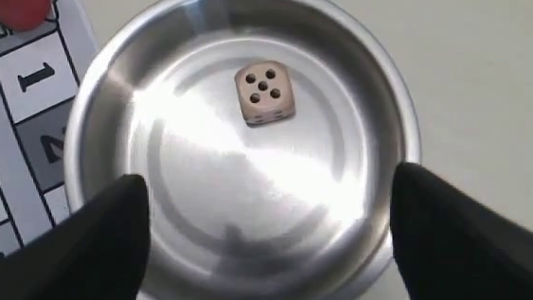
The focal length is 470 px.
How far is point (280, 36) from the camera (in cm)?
28.7
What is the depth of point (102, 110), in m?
0.257
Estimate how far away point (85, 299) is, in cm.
8.2
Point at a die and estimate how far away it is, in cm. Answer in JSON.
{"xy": [263, 83], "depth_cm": 25.8}
